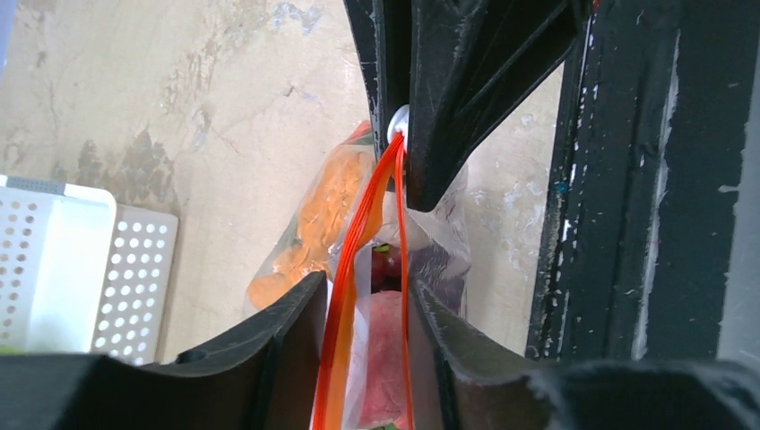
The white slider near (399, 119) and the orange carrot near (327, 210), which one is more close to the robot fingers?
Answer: the white slider
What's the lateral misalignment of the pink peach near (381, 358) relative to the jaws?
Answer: right 0.2 inches
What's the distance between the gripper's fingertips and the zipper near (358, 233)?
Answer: 1.2 inches
